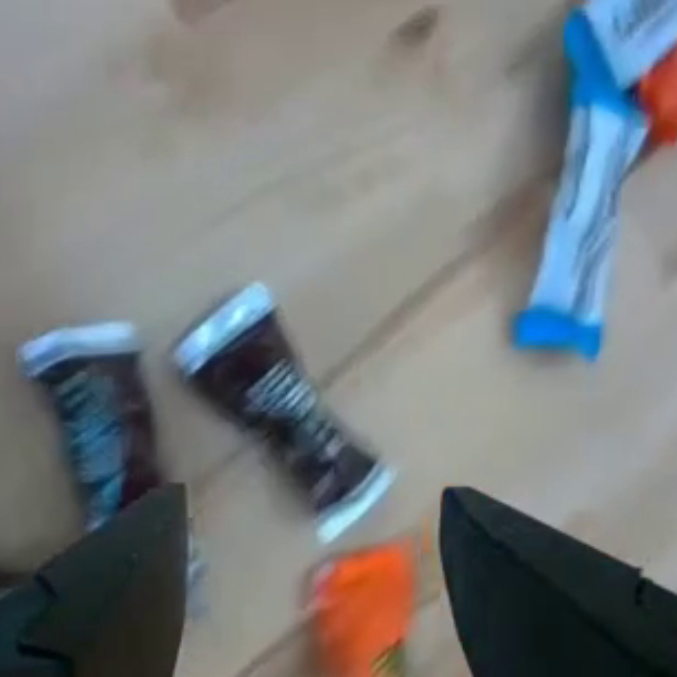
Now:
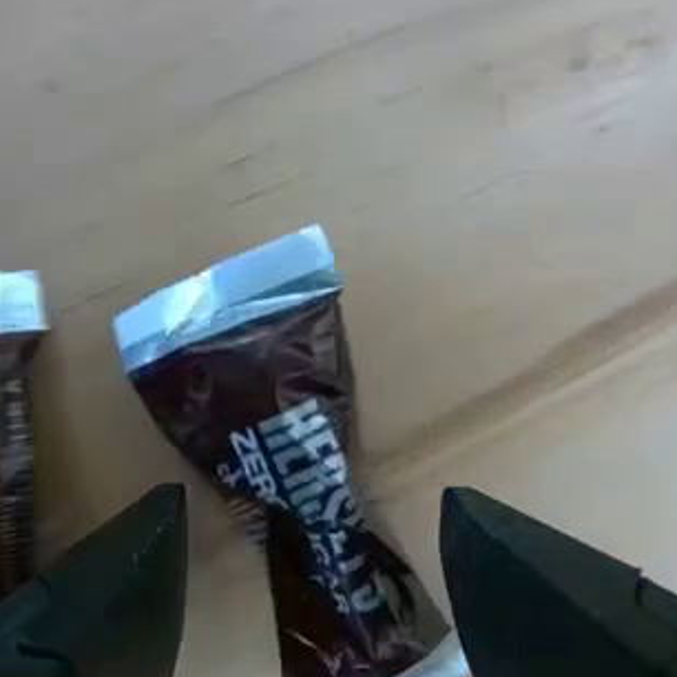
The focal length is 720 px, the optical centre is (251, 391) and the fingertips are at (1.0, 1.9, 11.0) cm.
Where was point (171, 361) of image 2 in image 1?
[209, 363]
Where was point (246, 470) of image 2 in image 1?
[257, 403]
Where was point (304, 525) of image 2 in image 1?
[294, 421]
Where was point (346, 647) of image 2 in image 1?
[327, 480]
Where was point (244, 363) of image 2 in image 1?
[243, 354]
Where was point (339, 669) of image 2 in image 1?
[322, 496]
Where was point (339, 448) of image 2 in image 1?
[300, 379]
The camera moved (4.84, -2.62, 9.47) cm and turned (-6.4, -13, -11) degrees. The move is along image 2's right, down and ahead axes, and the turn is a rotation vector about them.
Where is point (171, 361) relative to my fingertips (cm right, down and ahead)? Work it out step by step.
In image 1: (209, 363)
Lens distortion: small
Corrected for the turn = (209, 363) rotated by (6.4, 13, 11) degrees = (387, 289)
Parallax in x = 387 - 171 = 216 px
Pixels from centre = 387 - 251 = 136 px
Depth = (focal length * move right - pixels from centre * move ahead) / parallax = (720 * 4.84 - 136 * 9.47) / 216 = (3484.8 - 1287.92) / 216 = 2196.88 / 216 = 10.2 cm
Right of the camera = (x - centre x) * depth / focal length = (171 - 251) * 10.2 / 720 = -1.1 cm
Down from the camera = (y - centre y) * depth / focal length = (361 - 391) * 10.2 / 720 = -0.4 cm
Offset = (right, down, depth) - fingertips = (-1.1, -0.4, 10.2) - (1.0, 1.9, 11.0) = (-2.1, -2.3, -0.8) cm
If I closed now, would that point be between the fingertips? no
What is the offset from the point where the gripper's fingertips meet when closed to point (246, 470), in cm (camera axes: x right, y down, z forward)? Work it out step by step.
In image 1: (257, 403)
Lens distortion: small
Corrected for the turn = (257, 403) rotated by (6.4, 13, 11) degrees = (428, 339)
Parallax in x = 428 - 246 = 182 px
Pixels from centre = 428 - 251 = 177 px
Depth = (focal length * move right - pixels from centre * move ahead) / parallax = (720 * 4.84 - 177 * 9.47) / 182 = (3484.8 - 1676.19) / 182 = 1808.61 / 182 = 9.9 cm
Right of the camera = (x - centre x) * depth / focal length = (246 - 251) * 9.9 / 720 = -0.1 cm
Down from the camera = (y - centre y) * depth / focal length = (470 - 391) * 9.9 / 720 = 1.1 cm
Offset = (right, down, depth) - fingertips = (-0.1, 1.1, 9.9) - (1.0, 1.9, 11.0) = (-1.1, -0.8, -1.1) cm
If I closed now, would that point be between the fingertips? maybe
